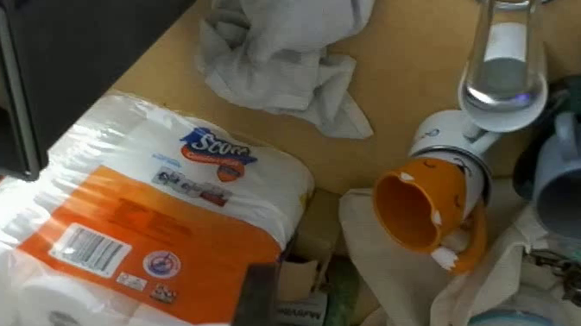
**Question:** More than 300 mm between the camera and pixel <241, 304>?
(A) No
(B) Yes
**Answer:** (A)

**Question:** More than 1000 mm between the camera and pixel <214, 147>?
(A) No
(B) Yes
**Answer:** (A)

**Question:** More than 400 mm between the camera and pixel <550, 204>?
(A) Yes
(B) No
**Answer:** (A)

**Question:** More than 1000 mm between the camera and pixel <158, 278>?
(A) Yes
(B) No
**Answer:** (B)

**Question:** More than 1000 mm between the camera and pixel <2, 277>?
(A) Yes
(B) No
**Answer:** (B)

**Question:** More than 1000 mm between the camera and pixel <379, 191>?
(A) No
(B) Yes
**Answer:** (A)

